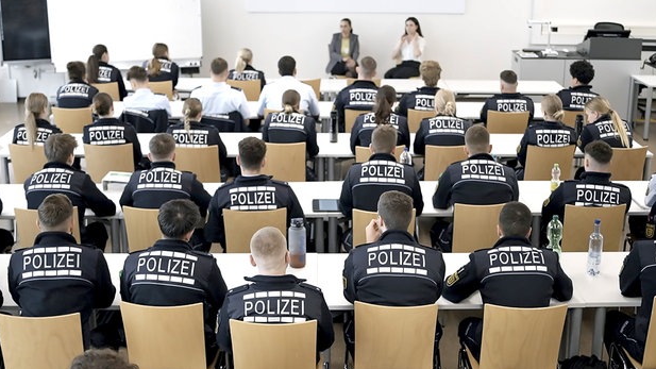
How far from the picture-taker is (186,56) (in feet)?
41.4

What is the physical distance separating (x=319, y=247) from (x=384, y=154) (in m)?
0.75

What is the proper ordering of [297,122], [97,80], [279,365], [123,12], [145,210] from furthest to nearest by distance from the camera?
[123,12], [97,80], [297,122], [145,210], [279,365]

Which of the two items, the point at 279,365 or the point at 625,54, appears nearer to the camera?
the point at 279,365

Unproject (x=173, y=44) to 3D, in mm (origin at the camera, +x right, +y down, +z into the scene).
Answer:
(-2125, -1936, 12494)

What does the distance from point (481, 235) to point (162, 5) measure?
8.05m

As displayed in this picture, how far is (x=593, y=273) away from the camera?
4760 mm

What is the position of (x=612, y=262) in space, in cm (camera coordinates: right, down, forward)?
(158, 43, 496)

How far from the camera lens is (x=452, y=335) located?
5.69 meters

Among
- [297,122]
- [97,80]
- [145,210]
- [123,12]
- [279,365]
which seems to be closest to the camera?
[279,365]

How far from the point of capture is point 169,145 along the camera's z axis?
5837mm

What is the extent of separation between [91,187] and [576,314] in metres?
3.03

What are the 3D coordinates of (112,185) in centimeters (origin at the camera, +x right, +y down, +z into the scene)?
(-146, 1, 614)

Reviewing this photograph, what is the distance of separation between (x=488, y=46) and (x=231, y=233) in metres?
8.56

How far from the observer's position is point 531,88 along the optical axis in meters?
10.3

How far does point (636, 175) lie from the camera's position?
715 centimetres

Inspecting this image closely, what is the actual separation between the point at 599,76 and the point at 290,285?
8.47 m

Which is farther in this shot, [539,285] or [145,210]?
[145,210]

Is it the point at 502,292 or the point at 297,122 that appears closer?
the point at 502,292

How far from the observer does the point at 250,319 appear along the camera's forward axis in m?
3.90

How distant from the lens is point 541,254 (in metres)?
4.28

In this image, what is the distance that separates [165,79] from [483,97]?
4.56 metres

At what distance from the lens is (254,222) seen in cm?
535
